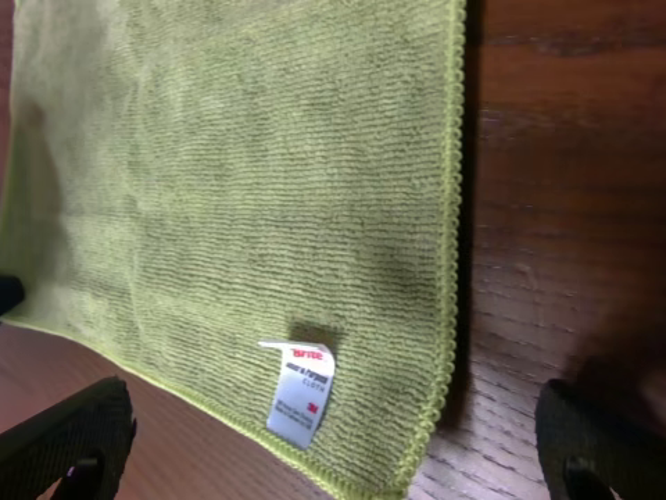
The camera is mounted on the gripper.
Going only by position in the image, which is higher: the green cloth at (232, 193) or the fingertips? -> the green cloth at (232, 193)
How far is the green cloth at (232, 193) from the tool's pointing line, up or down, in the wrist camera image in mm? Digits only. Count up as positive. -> 22
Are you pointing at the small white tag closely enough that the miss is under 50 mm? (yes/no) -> yes
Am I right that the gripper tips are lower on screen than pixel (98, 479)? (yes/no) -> no
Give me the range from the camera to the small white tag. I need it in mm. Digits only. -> 140
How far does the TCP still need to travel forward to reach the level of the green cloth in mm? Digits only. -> 83
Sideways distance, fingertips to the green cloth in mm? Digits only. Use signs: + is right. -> -35
